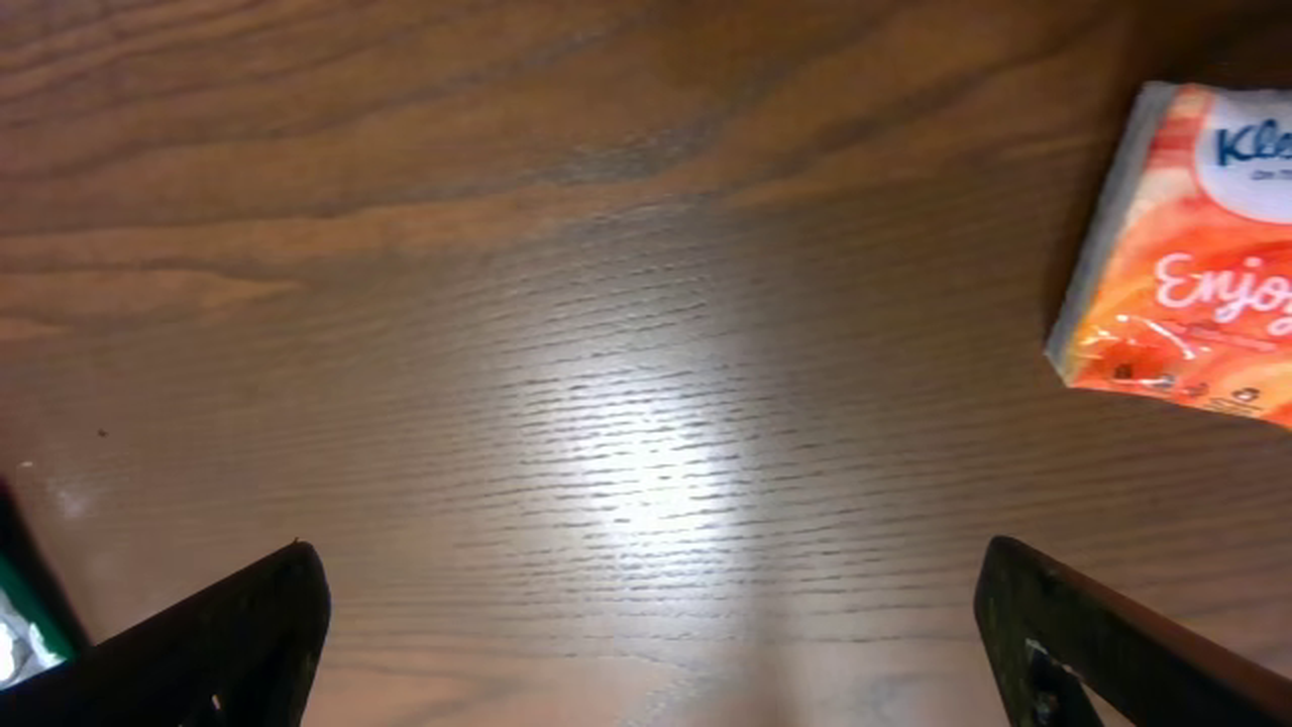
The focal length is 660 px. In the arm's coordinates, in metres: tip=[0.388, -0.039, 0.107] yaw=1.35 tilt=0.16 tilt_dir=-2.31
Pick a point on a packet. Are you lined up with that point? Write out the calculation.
Packet: at (1173, 330)
Going straight down, the gripper lands at: (694, 344)
Error right in the picture ≈ 0.109 m
Error up in the picture ≈ 0.021 m
Picture right, in the arm's axes = (cos(yaw), sin(yaw)) = (cos(1.35), sin(1.35)) = (0.219, 0.976)
Picture up, in the arm's axes = (-sin(yaw), cos(yaw)) = (-0.976, 0.219)
Move = error right × picture right + error up × picture up = 0.109 × (0.219, 0.976) + 0.021 × (-0.976, 0.219) = (0.003, 0.111) m
Goal = tip + move = (0.388, -0.039) + (0.003, 0.111) = (0.391, 0.072) m
Distance to move = √(0.003² + 0.111²) = 0.111 m
Lined up (within 0.02 m)? 0.111 ≥ 0.02, so no
